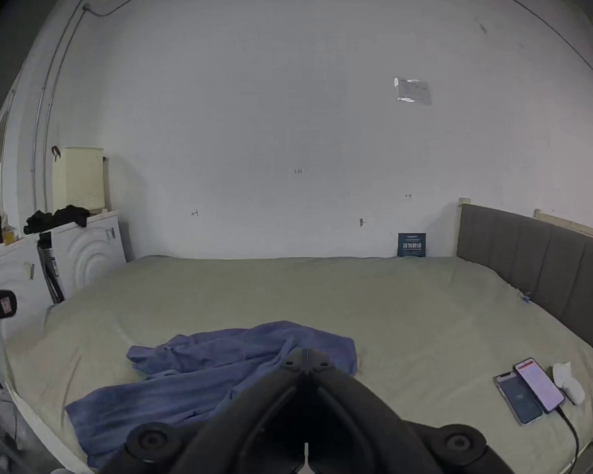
**Question:** How far from the camera would you say point (399,113) is?
[1] 1.038 meters
[2] 0.595 meters
**Answer:** 1

**Question:** Where along the depth axis is point (400,305), counting from the camera?
[1] 0.625 meters
[2] 0.349 meters
[3] 1.119 meters
**Answer:** 1

**Question:** Is distance camera to point (440,215) smaller than 2 meters?
[1] No
[2] Yes
**Answer:** 2

**Question:** Camera distance of point (229,367)?
[1] 0.235 meters
[2] 0.373 meters
[3] 0.945 meters
[4] 0.594 meters
**Answer:** 2

**Question:** Tell me how far into the scene point (212,243) sits, measured from the camera.
[1] 2.745 meters
[2] 1.298 meters
[3] 5.807 meters
**Answer:** 2

**Question:** Along the viewing direction, how far away is point (182,416)?
[1] 0.249 meters
[2] 0.369 meters
**Answer:** 1

**Question:** Not the pixel distance, the real one: how far is point (229,367) from point (399,113)?
[1] 2.437 meters
[2] 1.356 meters
**Answer:** 2

**Question:** What distance is point (484,366) from the camera at?
[1] 0.319 meters
[2] 0.479 meters
[3] 0.142 meters
[4] 0.213 meters
**Answer:** 1

